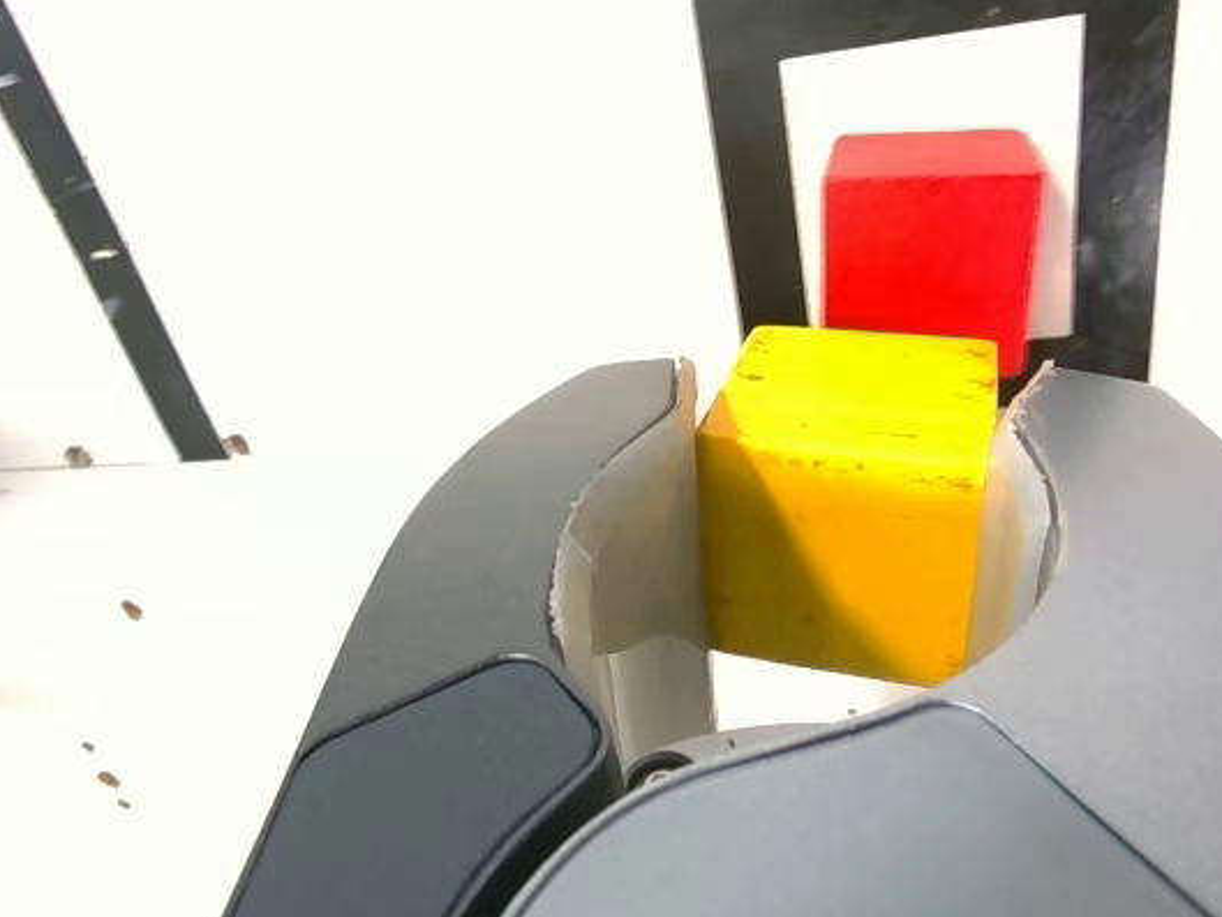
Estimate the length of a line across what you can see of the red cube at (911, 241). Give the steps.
True size: about 3.8 cm
Edge pixels: (826, 232), (1035, 256)
Size in pixels = sqrt((1035 - 826)^2 + (256 - 232)^2) = 210 px
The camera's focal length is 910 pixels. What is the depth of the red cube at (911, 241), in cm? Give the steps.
Distance from the camera = focal length * true size / size in pixels = 910 * 3.8 / 210 = 16.5 cm
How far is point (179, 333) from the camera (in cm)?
26.5
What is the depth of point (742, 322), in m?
0.229
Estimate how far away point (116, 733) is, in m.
0.378
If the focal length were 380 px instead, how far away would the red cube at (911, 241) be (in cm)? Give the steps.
Distance from the camera = focal length * true size / size in pixels = 380 * 3.8 / 210 = 6.9 cm
